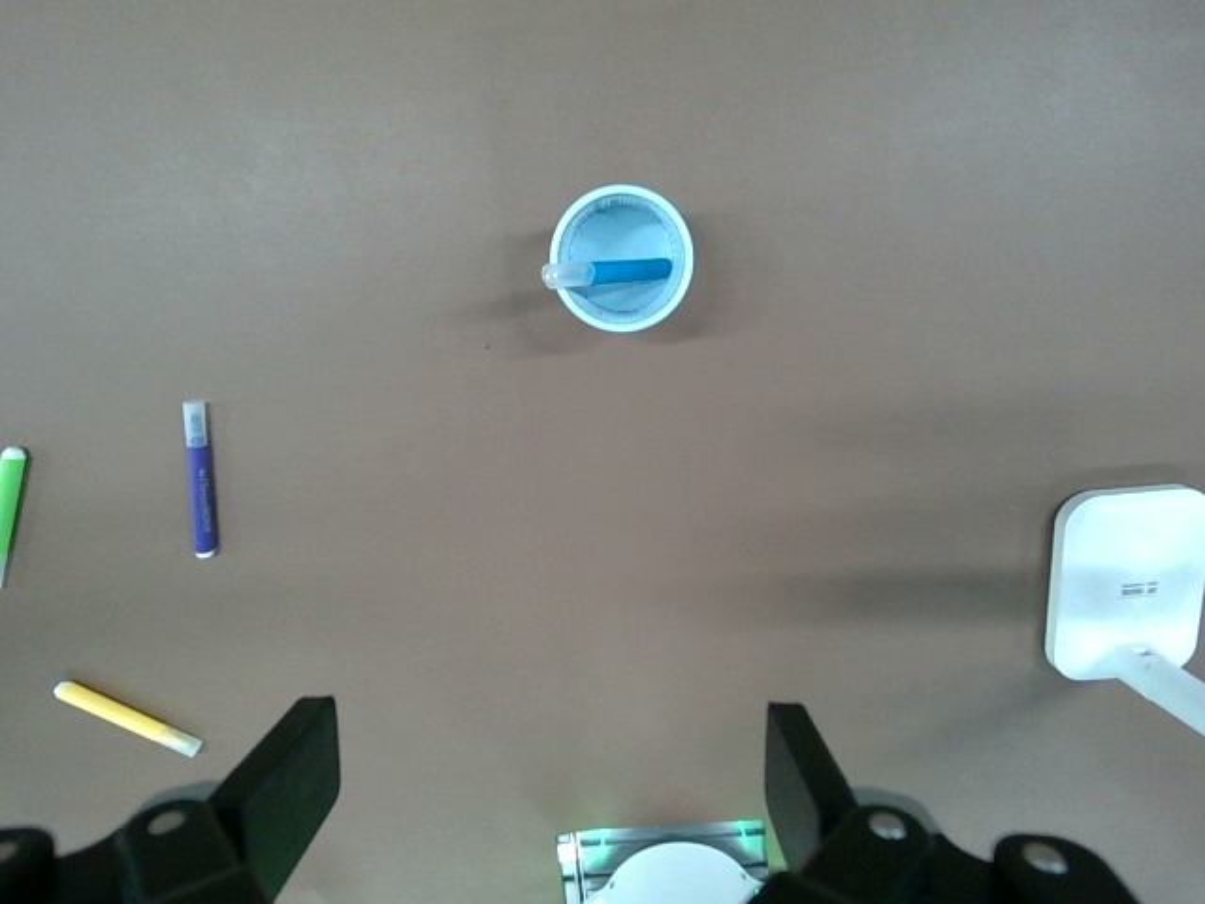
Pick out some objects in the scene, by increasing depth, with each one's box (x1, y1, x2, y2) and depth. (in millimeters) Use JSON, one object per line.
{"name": "blue marker", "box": [542, 258, 672, 290], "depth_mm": 446}
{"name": "white cup", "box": [550, 185, 695, 331], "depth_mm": 533}
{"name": "blue marker", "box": [183, 399, 218, 559], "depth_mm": 584}
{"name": "green marker", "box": [0, 446, 26, 588], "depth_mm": 589}
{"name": "white device", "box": [1045, 484, 1205, 734], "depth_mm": 591}
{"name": "yellow marker", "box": [55, 682, 201, 757], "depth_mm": 643}

